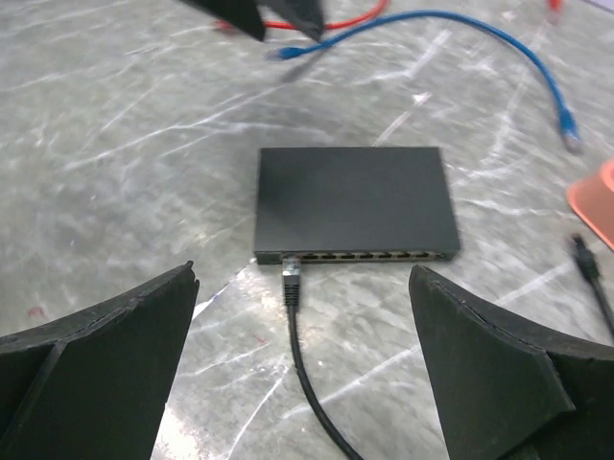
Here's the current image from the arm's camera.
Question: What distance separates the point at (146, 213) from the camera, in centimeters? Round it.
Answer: Estimated at 33 centimeters.

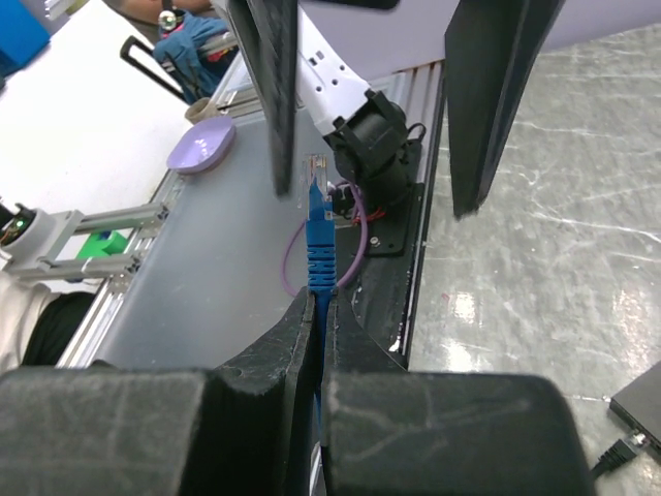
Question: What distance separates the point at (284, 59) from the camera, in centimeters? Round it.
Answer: Estimated at 10 centimeters.

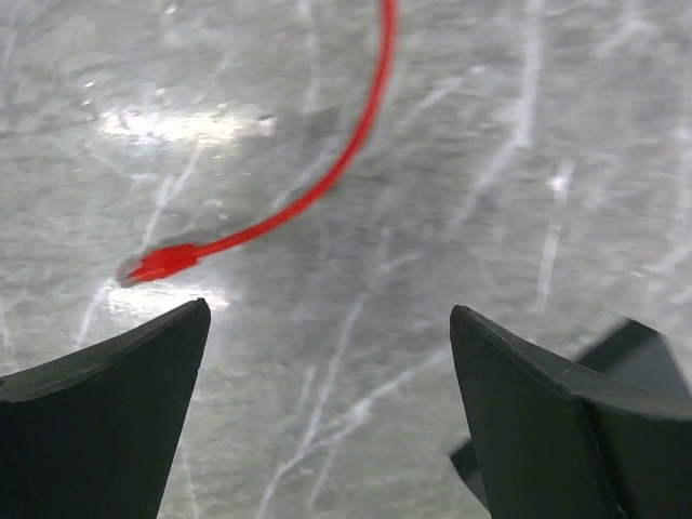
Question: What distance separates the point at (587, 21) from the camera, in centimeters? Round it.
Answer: Estimated at 24 centimeters.

